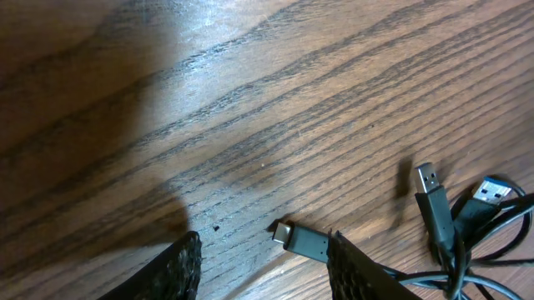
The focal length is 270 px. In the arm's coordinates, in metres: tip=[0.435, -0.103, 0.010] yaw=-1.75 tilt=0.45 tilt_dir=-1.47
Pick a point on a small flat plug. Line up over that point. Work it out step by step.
Small flat plug: pixel (301, 242)
Going straight down, the gripper lands at: (247, 220)
Gap right in the image ≈ 0.024 m
Gap up in the image ≈ -0.017 m
Image right, in the arm's axes = (cos(yaw), sin(yaw)) = (cos(-1.75), sin(-1.75)) = (-0.178, -0.984)
Image up, in the arm's axes = (-sin(yaw), cos(yaw)) = (0.984, -0.178)
Move = gap right × image right + gap up × image up = 0.024 × (-0.178, -0.984) + (-0.017) × (0.984, -0.178) = (-0.021, -0.021) m
Goal = tip + move = (0.435, -0.103) + (-0.021, -0.021) = (0.414, -0.124) m
Distance to move = √((-0.021)² + (-0.021)²) = 0.030 m
Lined up already (within 0.02 m)? 0.030 ≥ 0.02, so no
